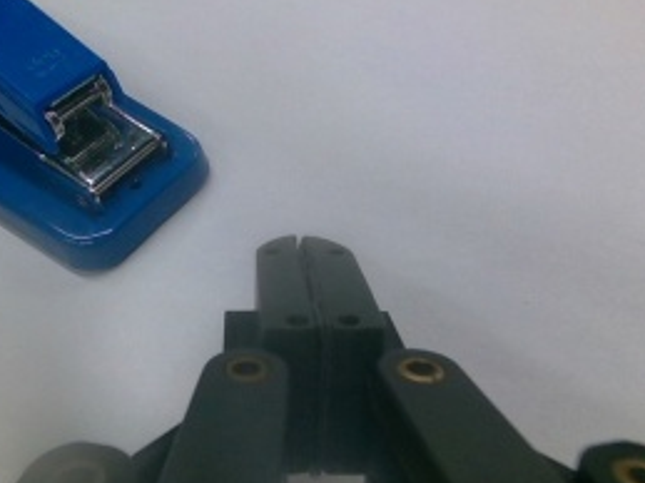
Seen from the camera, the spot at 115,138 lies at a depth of 14 centimeters.
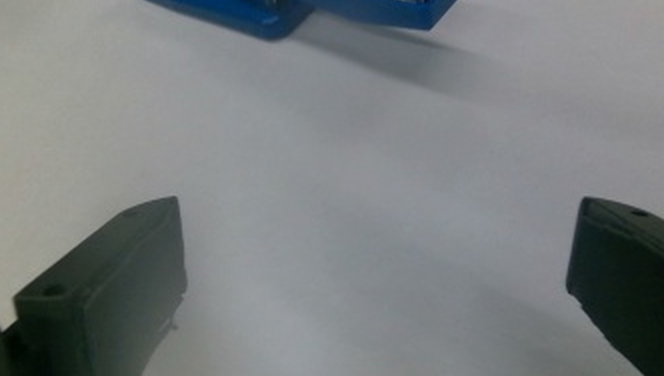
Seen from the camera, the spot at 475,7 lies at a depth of 20 centimeters.
